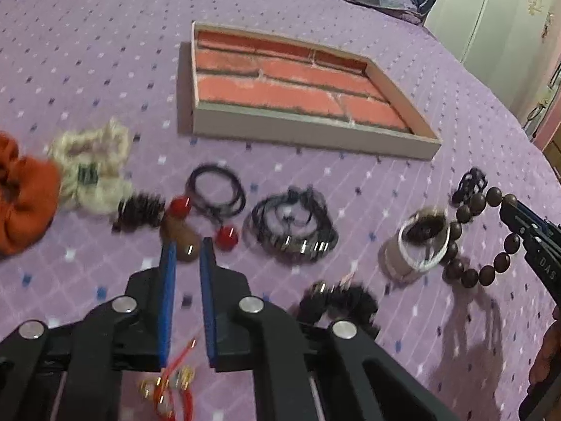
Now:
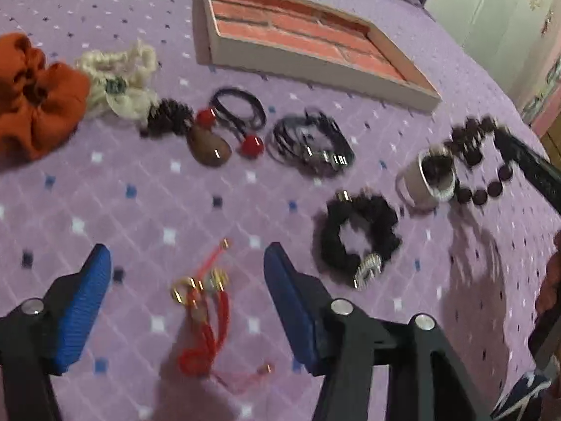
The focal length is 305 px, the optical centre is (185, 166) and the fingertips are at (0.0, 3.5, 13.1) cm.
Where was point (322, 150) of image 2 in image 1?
[300, 241]
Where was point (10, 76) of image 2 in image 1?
out of view
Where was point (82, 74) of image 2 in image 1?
[53, 166]
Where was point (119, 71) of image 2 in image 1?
[95, 151]
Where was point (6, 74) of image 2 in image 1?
out of view
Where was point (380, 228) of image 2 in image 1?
[358, 317]
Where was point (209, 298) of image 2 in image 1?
[175, 394]
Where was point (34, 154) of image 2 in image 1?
[11, 251]
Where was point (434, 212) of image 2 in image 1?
[425, 281]
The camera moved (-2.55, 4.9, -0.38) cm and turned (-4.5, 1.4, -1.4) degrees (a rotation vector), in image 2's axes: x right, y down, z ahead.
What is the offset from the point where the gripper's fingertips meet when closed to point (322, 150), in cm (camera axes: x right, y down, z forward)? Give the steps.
In image 1: (300, 241)
Lens distortion: too large to triangulate
Depth: about 21.2 cm
Right of the camera: about 10.2 cm
Down from the camera: about -1.2 cm
From the fingertips = (right, down, depth) - fingertips = (10.2, -1.2, 21.2) - (0.0, 3.5, 13.1) = (10.2, -4.7, 8.1) cm
Between the fingers? no
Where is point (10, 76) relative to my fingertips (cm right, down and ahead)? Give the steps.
In image 1: out of view, so can't triangulate
Depth: about 16.4 cm
Right of the camera: about -11.1 cm
Down from the camera: about -5.7 cm
From the fingertips = (right, down, depth) - fingertips = (-11.1, -5.7, 16.4) - (0.0, 3.5, 13.1) = (-11.1, -9.2, 3.3) cm
Between the fingers? no
